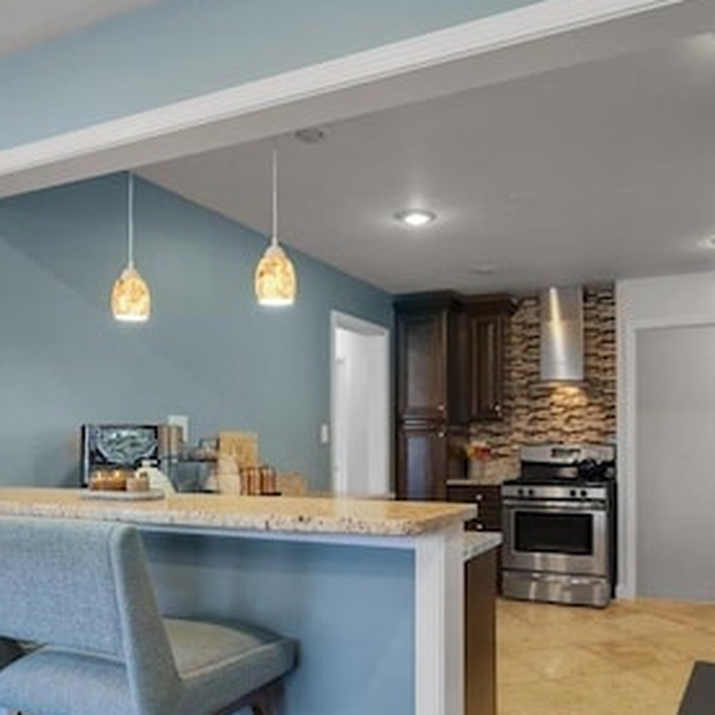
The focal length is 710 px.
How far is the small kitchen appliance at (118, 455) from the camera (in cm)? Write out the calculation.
Edges: (80, 454), (163, 454)
Physical size ≈ 33.5 cm
Size in pixels = 163 − 80 = 83 px
Depth = focal length × physical size ÷ size in pixels = 710 × 33.5 ÷ 83 = 286.6 cm
